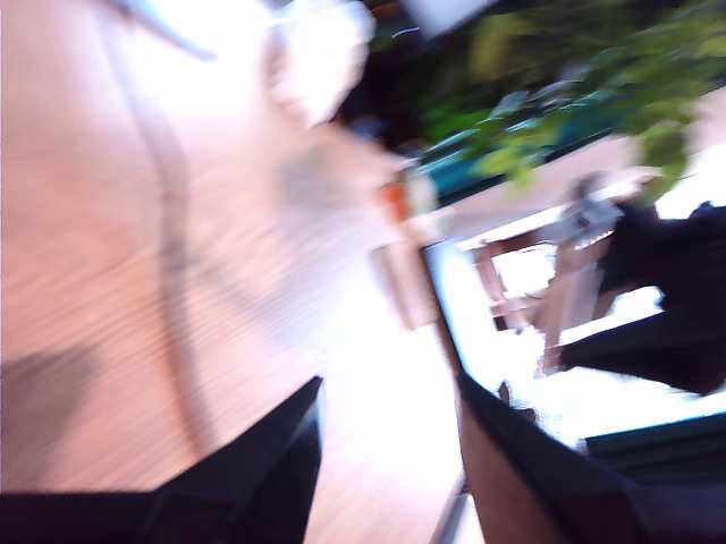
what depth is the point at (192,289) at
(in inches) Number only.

12.0

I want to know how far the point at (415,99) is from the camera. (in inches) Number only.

25.4

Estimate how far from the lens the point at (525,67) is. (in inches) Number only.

25.3

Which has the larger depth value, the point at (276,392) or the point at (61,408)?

point at (276,392)

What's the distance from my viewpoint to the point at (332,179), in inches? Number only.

22.7

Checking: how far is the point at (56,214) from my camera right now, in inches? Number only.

9.5

